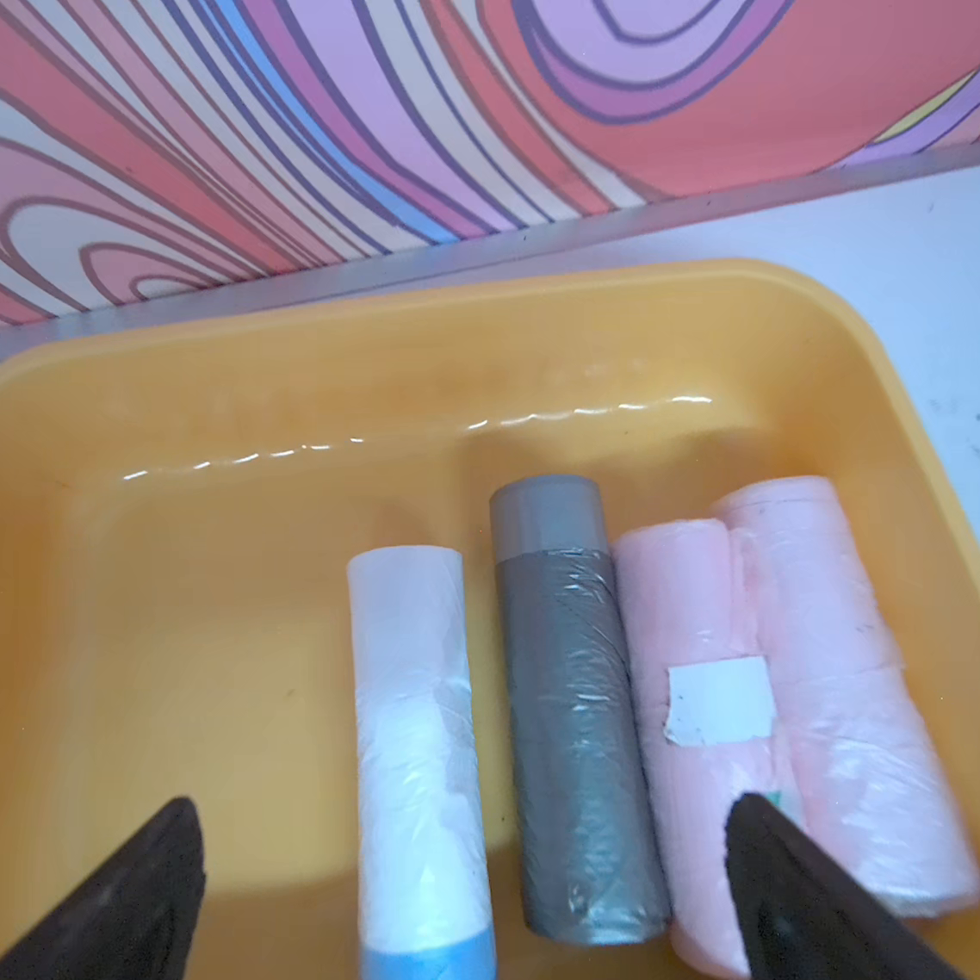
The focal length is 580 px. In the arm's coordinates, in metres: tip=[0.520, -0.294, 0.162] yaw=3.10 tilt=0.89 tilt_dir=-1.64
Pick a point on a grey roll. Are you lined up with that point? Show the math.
Grey roll: at (577, 716)
Spot straight below the gripper: (445, 808)
Gap right in the picture ≈ 0.046 m
Gap up in the picture ≈ 0.027 m
Picture right, in the arm's axes = (cos(yaw), sin(yaw)) = (cos(3.10), sin(3.10)) = (-0.999, 0.042)
Picture up, in the arm's axes = (-sin(yaw), cos(yaw)) = (-0.042, -0.999)
Move = gap right × picture right + gap up × picture up = 0.046 × (-0.999, 0.042) + 0.027 × (-0.042, -0.999) = (-0.047, -0.025) m
Target = tip + move = (0.520, -0.294) + (-0.047, -0.025) = (0.473, -0.319) m
Length of the move = √((-0.047)² + (-0.025)²) = 0.053 m
Lined up (within 0.02 m)? 0.053 ≥ 0.02, so no
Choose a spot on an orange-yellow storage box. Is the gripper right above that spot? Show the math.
Orange-yellow storage box: at (433, 303)
Spot straight below the gripper: (445, 808)
Gap right in the picture ≈ -0.006 m
Gap up in the picture ≈ 0.163 m
Picture right, in the arm's axes = (cos(yaw), sin(yaw)) = (cos(3.10), sin(3.10)) = (-0.999, 0.042)
Picture up, in the arm's axes = (-sin(yaw), cos(yaw)) = (-0.042, -0.999)
Move = gap right × picture right + gap up × picture up = -0.006 × (-0.999, 0.042) + 0.163 × (-0.042, -0.999) = (-0.001, -0.163) m
Target = tip + move = (0.520, -0.294) + (-0.001, -0.163) = (0.519, -0.457) m
Length of the move = √((-0.001)² + (-0.163)²) = 0.163 m
Lined up (within 0.02 m)? 0.163 ≥ 0.02, so no
